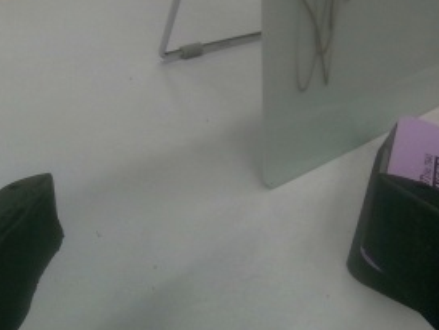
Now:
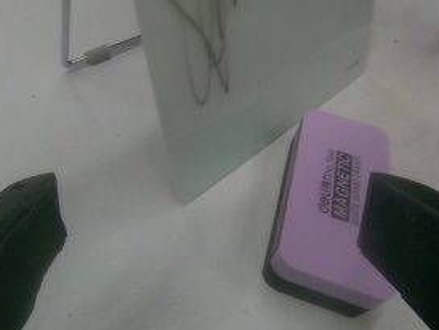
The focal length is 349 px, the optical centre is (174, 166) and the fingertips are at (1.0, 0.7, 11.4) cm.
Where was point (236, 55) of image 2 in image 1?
[341, 48]
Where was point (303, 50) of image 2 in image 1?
[403, 58]
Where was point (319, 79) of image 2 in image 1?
[414, 91]
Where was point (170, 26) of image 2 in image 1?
[288, 9]
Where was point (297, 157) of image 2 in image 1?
[391, 157]
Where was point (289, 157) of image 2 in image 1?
[378, 160]
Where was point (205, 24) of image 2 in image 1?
[318, 13]
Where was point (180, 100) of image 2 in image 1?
[284, 83]
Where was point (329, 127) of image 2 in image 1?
[426, 134]
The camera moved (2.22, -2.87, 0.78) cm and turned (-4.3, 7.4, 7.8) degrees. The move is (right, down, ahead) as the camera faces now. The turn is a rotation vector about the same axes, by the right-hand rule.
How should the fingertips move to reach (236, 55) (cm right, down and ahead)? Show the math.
Match in image 1: (341, 48)
Lens distortion: small
With the camera's turn undone = (341, 48) rotated by (4.3, -7.4, -7.8) degrees = (274, 6)
Shift in y = 6 - 55 = -49 px
Pixels from centre = 6 - 166 = -160 px
Depth = (focal length × move down - pixels from centre × move ahead) / shift = (349 × (-2.87) - (-160) × 0.78) / (-49) = (-1001.63 - (-124.8)) / (-49) = -876.83 / (-49) = 17.9 cm
Right of the camera = (x - centre x) × depth / focal length = (236 - 174) × 17.9 / 349 = 3.2 cm
Down from the camera = (y - centre y) × depth / focal length = (55 - 166) × 17.9 / 349 = -5.7 cm
From the fingertips = (right, down, depth) - fingertips = (3.2, -5.7, 17.9) - (1.0, 0.7, 11.4) = (2.2, -6.4, 6.5) cm
Between the fingers? no
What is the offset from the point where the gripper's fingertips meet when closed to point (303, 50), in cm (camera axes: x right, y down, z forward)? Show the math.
Match in image 1: (403, 58)
Lens distortion: small
With the camera's turn undone = (403, 58) rotated by (4.3, -7.4, -7.8) degrees = (331, 11)
Shift in y = 11 - 50 = -39 px
Pixels from centre = 11 - 166 = -155 px
Depth = (focal length × move down - pixels from centre × move ahead) / shift = (349 × (-2.87) - (-155) × 0.78) / (-39) = (-1001.63 - (-120.9)) / (-39) = -880.73 / (-39) = 22.6 cm
Right of the camera = (x - centre x) × depth / focal length = (303 - 174) × 22.6 / 349 = 8.4 cm
Down from the camera = (y - centre y) × depth / focal length = (50 - 166) × 22.6 / 349 = -7.5 cm
From the fingertips = (right, down, depth) - fingertips = (8.4, -7.5, 22.6) - (1.0, 0.7, 11.4) = (7.4, -8.2, 11.2) cm
Between the fingers? no
